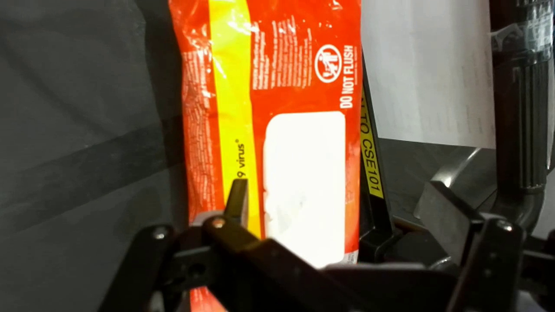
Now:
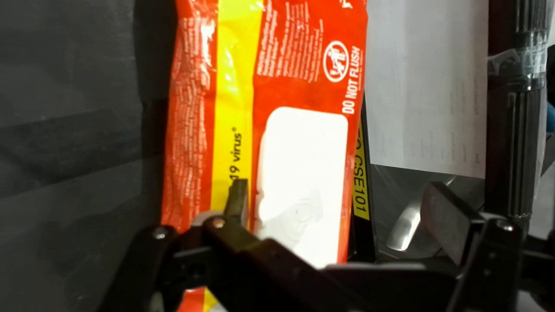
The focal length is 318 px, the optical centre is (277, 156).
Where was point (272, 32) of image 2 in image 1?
[262, 51]
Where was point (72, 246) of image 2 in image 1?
[122, 243]
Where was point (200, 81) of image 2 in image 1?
[203, 104]
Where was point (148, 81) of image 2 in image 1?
[164, 102]
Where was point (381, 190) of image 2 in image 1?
[404, 162]
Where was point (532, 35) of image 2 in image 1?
[534, 7]
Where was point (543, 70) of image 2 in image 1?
[548, 42]
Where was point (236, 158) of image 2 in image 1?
[242, 165]
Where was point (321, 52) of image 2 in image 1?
[312, 58]
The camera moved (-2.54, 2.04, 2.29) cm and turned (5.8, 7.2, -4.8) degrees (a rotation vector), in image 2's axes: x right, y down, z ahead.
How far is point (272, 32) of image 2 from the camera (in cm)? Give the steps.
Same point in image 1: (262, 51)
Lens distortion: small
With the camera's turn undone = (262, 51) rotated by (-5.8, -7.2, 4.8) degrees = (230, 82)
Shift in y = 82 - 32 = 50 px
Pixels from centre = 82 - 156 = -74 px
Depth = (focal length · move down - pixels from centre · move ahead) / shift = (318 · 2.04 - (-74) · 2.29) / 50 = (648.72 - (-169.46)) / 50 = 818.18 / 50 = 16.4 cm
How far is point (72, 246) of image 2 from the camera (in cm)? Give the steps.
Same point in image 1: (122, 243)
Lens distortion: small
With the camera's turn undone = (122, 243) rotated by (-5.8, -7.2, 4.8) degrees = (53, 270)
Shift in y = 270 - 246 = 24 px
Pixels from centre = 270 - 156 = 114 px
Depth = (focal length · move down - pixels from centre · move ahead) / shift = (318 · 2.04 - 114 · 2.29) / 24 = (648.72 - 261.06) / 24 = 387.66 / 24 = 16.2 cm
